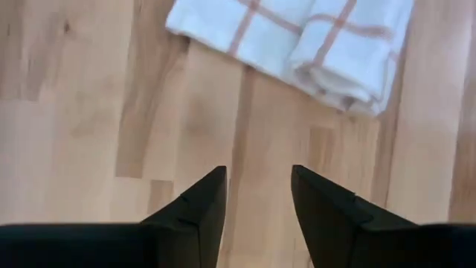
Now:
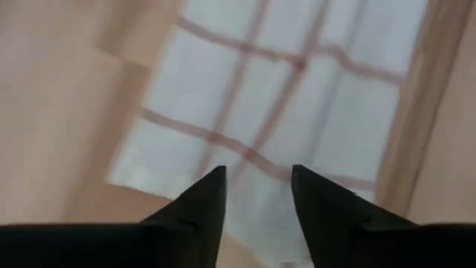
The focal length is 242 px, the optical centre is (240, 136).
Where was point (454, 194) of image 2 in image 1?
[411, 213]
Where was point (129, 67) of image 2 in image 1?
[158, 182]
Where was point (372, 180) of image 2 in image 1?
hidden
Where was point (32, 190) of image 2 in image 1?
out of view
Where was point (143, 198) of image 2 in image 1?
out of view
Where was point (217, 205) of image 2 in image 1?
on the gripper
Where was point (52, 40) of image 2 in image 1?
[75, 174]
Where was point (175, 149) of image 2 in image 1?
hidden
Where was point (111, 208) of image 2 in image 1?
out of view
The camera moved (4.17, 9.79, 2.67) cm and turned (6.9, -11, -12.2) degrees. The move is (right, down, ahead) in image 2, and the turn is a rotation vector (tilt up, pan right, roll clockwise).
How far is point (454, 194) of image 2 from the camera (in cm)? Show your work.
In image 1: (411, 213)
Lens distortion: small
Without the rotation = (411, 213) rotated by (-6.9, 11, 12.2) degrees = (477, 314)
Disparity in y = 314 - 194 = 120 px
Pixels from centre = 314 - 136 = 178 px
Depth = (focal length * move down - pixels from centre * move ahead) / disparity = (242 * 9.79 - 178 * 2.67) / 120 = (2369.18 - 475.26) / 120 = 1893.92 / 120 = 15.8 cm
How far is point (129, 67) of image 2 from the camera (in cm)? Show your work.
In image 1: (158, 182)
Lens distortion: small
Without the rotation = (158, 182) rotated by (-6.9, 11, 12.2) degrees = (195, 197)
Disparity in y = 197 - 67 = 130 px
Pixels from centre = 197 - 136 = 61 px
Depth = (focal length * move down - pixels from centre * move ahead) / disparity = (242 * 9.79 - 61 * 2.67) / 130 = (2369.18 - 162.87) / 130 = 2206.31 / 130 = 17.0 cm
